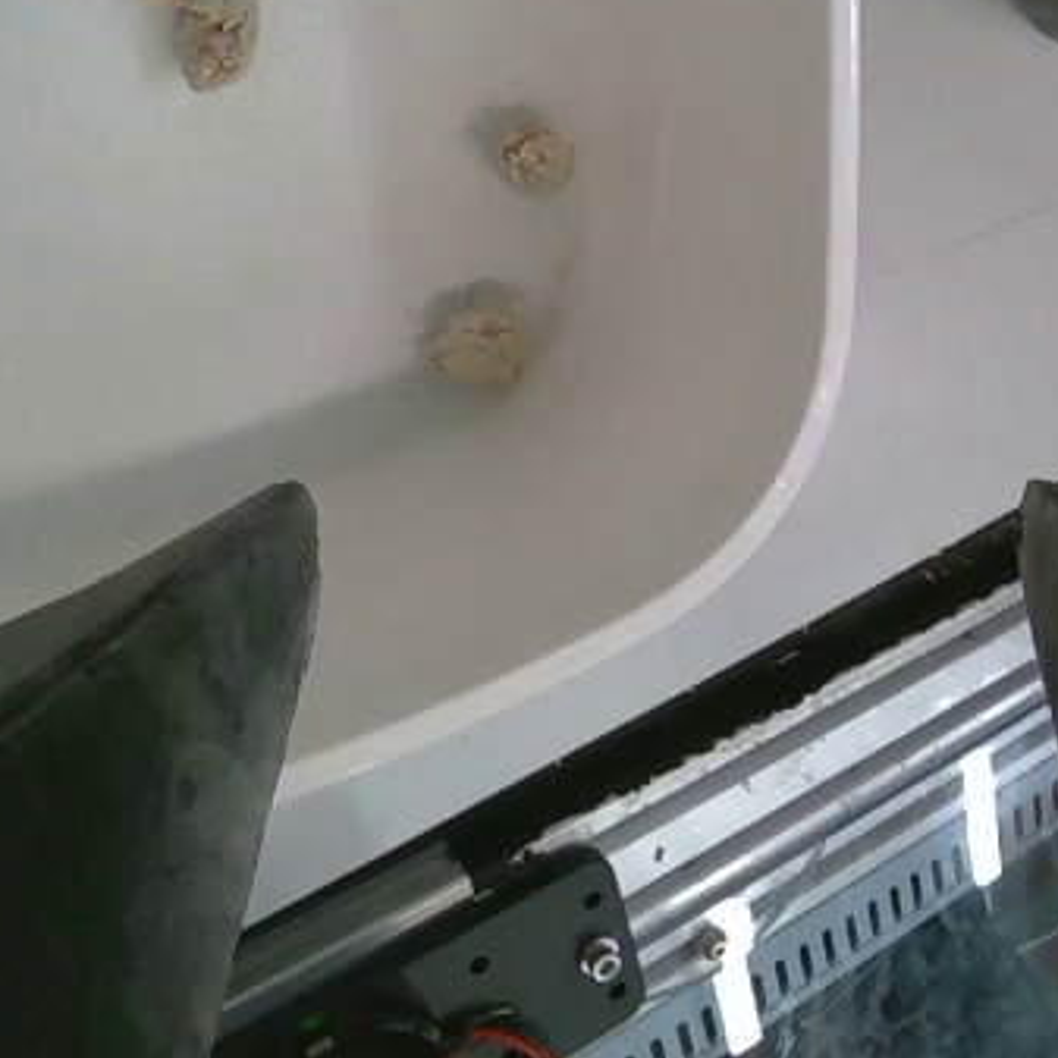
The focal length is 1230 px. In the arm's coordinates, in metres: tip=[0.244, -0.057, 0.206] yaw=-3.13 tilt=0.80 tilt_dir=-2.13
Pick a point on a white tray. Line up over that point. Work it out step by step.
White tray: pixel (23, 302)
Where the gripper would land: (312, 287)
Gap right in the image ~ -0.066 m
Gap up in the image ~ 0.003 m
Image right, in the arm's axes = (cos(yaw), sin(yaw)) = (cos(-3.13), sin(-3.13)) = (-1.000, -0.012)
Image up, in the arm's axes = (-sin(yaw), cos(yaw)) = (0.012, -1.000)
Move = gap right * image right + gap up * image up = -0.066 * (-1.000, -0.012) + 0.003 * (0.012, -1.000) = (0.066, -0.002) m
Target = tip + move = (0.244, -0.057) + (0.066, -0.002) = (0.310, -0.059) m
Length of the move = sqrt(0.066**2 + (-0.002)**2) = 0.066 m
Lined up already (within 0.02 m)? 0.066 >= 0.02, so no
